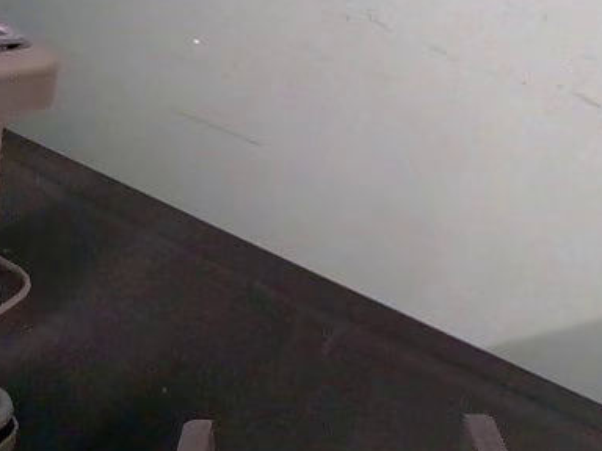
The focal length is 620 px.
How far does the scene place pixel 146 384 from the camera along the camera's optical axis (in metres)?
0.314

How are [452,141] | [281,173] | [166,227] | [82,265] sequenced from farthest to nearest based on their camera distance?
[281,173], [452,141], [166,227], [82,265]

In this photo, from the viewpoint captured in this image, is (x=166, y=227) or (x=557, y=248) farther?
(x=557, y=248)

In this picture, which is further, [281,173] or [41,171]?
[281,173]

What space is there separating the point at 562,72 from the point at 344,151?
25.2cm

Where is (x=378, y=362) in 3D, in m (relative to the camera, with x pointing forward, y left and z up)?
(0.375, -0.047, -0.083)

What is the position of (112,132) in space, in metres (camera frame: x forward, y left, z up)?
(0.824, 0.254, 0.126)

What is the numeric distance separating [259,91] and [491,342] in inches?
16.75

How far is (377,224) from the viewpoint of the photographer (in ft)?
2.507

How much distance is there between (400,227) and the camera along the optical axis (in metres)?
0.757

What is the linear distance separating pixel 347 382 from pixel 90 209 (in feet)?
0.687

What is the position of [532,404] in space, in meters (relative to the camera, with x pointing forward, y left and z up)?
(0.388, -0.144, -0.112)

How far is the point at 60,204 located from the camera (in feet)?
1.355

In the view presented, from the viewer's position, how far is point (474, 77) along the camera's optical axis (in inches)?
26.09

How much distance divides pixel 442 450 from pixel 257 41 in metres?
0.525

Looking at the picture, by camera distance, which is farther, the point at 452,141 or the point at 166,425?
the point at 452,141

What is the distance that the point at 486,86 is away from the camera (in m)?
0.663

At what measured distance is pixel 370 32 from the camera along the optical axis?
2.218 ft

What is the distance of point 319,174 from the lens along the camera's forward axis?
29.93 inches

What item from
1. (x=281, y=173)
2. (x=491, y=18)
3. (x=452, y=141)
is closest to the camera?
(x=491, y=18)

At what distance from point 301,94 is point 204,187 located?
0.187 metres

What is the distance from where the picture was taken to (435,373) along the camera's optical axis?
383 millimetres

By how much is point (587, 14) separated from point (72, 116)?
25.16 inches
